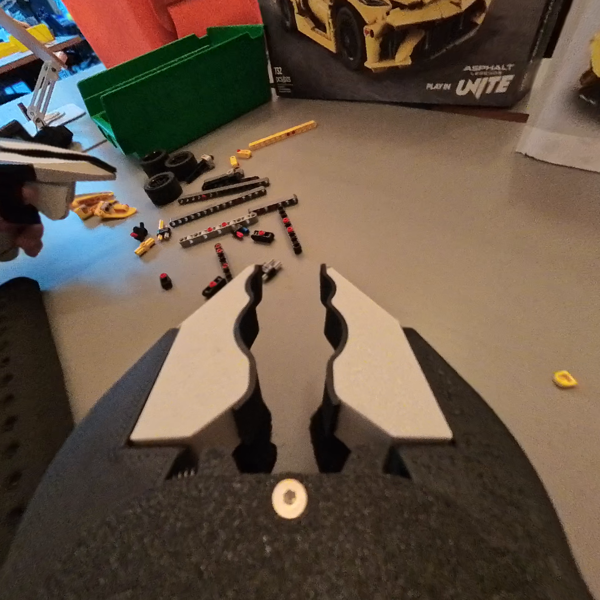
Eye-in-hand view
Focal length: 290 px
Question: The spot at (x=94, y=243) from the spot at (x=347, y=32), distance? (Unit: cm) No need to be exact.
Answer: The distance separating the spot at (x=94, y=243) and the spot at (x=347, y=32) is roughly 43 centimetres.

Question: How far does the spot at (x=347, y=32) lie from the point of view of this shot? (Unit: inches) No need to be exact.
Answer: From the lens, the spot at (x=347, y=32) is about 15 inches away.

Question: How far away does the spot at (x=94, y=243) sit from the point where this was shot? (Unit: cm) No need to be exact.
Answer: In camera coordinates, the spot at (x=94, y=243) has a depth of 35 centimetres.

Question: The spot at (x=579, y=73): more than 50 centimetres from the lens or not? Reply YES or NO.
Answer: NO

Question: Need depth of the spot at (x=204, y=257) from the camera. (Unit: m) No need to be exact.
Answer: The camera is separated from the spot at (x=204, y=257) by 0.29 metres.

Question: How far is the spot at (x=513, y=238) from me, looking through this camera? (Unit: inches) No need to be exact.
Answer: The spot at (x=513, y=238) is at a depth of 9 inches.

